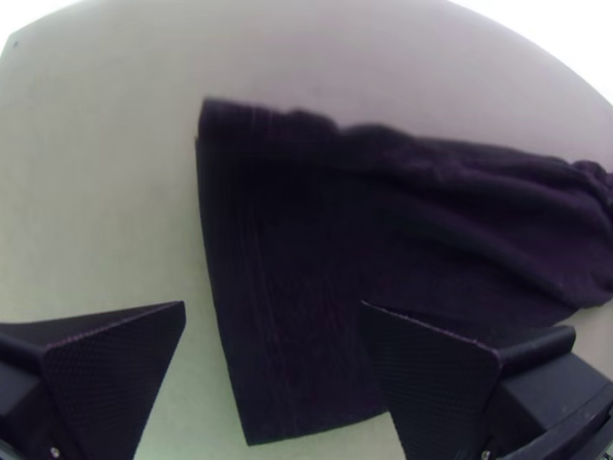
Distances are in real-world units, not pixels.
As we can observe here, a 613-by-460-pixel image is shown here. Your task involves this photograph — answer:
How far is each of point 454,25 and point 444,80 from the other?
0.275 ft

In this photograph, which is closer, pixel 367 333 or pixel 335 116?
pixel 367 333

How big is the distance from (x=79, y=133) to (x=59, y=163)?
0.92 inches

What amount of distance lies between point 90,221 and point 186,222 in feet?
0.198

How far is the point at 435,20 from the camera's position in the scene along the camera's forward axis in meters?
0.195

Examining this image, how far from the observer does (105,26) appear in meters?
0.142

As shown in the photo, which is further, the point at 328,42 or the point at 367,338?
the point at 328,42

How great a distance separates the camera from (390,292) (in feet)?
0.479

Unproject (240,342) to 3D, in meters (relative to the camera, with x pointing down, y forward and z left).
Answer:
(0.059, 0.143, 0.034)

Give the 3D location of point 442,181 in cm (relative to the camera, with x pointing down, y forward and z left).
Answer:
(-2.9, 16.2, -8.2)

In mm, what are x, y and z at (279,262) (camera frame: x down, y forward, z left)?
(17, 150, 14)

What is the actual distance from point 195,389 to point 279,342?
0.057m

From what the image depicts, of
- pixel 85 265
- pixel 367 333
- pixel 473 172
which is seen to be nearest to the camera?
pixel 367 333

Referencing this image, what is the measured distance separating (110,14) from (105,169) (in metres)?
0.138

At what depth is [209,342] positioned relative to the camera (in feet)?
0.470

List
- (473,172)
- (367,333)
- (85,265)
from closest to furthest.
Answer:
(367,333)
(85,265)
(473,172)

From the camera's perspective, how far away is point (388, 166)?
0.159 metres

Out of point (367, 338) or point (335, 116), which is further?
point (335, 116)

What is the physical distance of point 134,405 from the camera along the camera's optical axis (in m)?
0.062

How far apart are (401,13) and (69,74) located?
0.263m

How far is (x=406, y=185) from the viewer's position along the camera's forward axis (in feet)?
0.535

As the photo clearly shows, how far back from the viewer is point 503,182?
170 mm

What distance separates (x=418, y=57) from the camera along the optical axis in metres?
0.184
